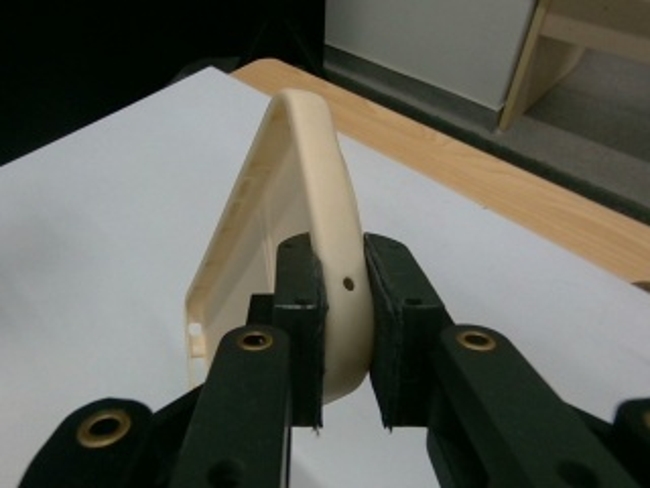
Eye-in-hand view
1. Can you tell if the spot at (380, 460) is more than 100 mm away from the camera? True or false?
True
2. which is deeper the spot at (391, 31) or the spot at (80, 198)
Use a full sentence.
Of the pair the spot at (391, 31) and the spot at (80, 198), the one farther out is the spot at (391, 31).
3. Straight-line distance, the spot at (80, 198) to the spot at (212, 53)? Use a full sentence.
Measured point to point, the spot at (80, 198) and the spot at (212, 53) are 1192 mm apart.
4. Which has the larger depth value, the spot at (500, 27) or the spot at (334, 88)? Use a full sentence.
Of the spot at (500, 27) and the spot at (334, 88), the more distant from the viewpoint is the spot at (500, 27).
